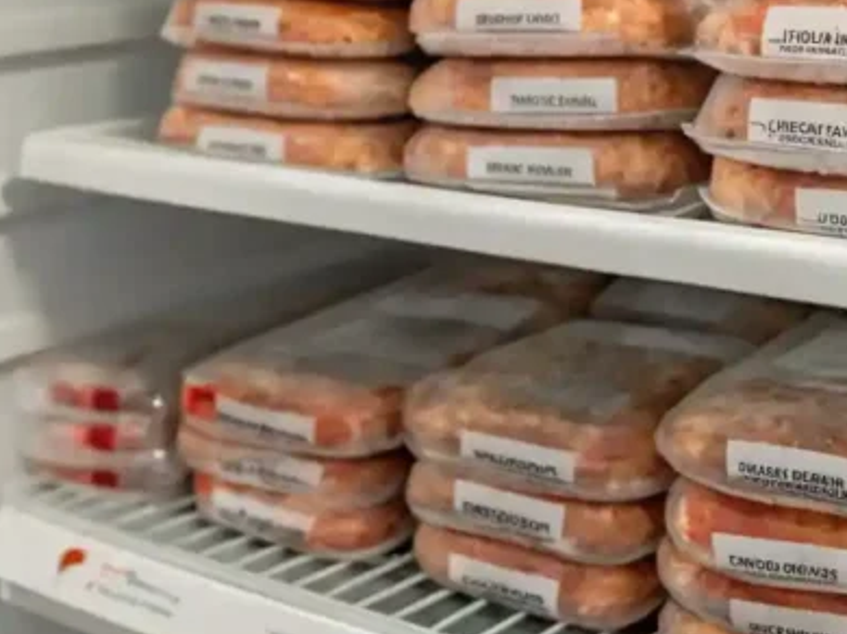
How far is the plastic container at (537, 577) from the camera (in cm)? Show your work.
Edge pixels: (416, 561), (663, 599)
True size: about 15.6 cm
Size in pixels = sqrt((663 - 416)^2 + (599 - 561)^2) = 250 px
Focal length: about 1700 px
Depth = focal length * true size / size in pixels = 1700 * 15.6 / 250 = 106.1 cm
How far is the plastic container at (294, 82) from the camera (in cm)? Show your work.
Edge pixels: (173, 81), (408, 94)
True size: about 15.7 cm
Size in pixels = sqrt((408 - 173)^2 + (94 - 81)^2) = 235 px
Depth = focal length * true size / size in pixels = 1700 * 15.7 / 235 = 113.6 cm
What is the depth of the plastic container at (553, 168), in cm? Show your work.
Edge pixels: (401, 164), (707, 171)
True size: about 18.0 cm
Size in pixels = sqrt((707 - 401)^2 + (171 - 164)^2) = 306 px
Depth = focal length * true size / size in pixels = 1700 * 18.0 / 306 = 100.0 cm
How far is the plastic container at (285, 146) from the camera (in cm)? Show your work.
Edge pixels: (156, 133), (403, 151)
True size: about 16.5 cm
Size in pixels = sqrt((403 - 156)^2 + (151 - 133)^2) = 248 px
Depth = focal length * true size / size in pixels = 1700 * 16.5 / 248 = 113.1 cm
